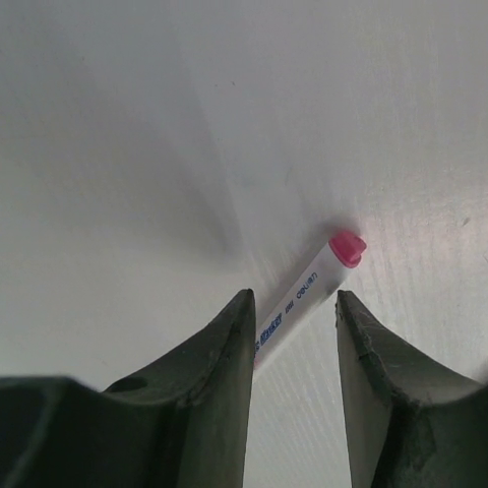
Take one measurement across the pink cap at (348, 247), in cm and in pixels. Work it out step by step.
Actual size ≈ 1.2 cm
Edge pixels: (335, 234), (360, 260)
Apparent size = √((360 − 335)² + (260 − 234)²) = 36 px
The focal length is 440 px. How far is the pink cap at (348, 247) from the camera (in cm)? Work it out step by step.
Distance = focal length × actual size / apparent size = 440 × 1.2 / 36 = 14.7 cm
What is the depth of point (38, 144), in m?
0.13
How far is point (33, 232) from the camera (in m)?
0.14
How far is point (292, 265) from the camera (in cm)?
15.4
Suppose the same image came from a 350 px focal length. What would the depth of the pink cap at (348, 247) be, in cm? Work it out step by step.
Distance = focal length × actual size / apparent size = 350 × 1.2 / 36 = 11.7 cm
